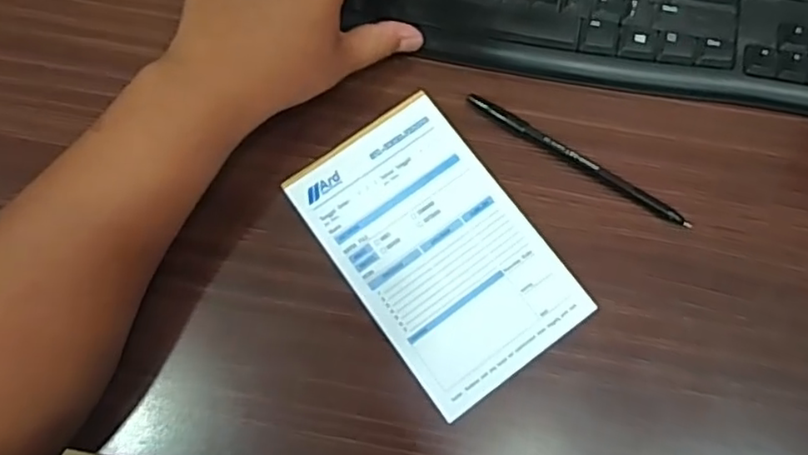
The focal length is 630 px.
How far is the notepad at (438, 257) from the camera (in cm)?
36.6
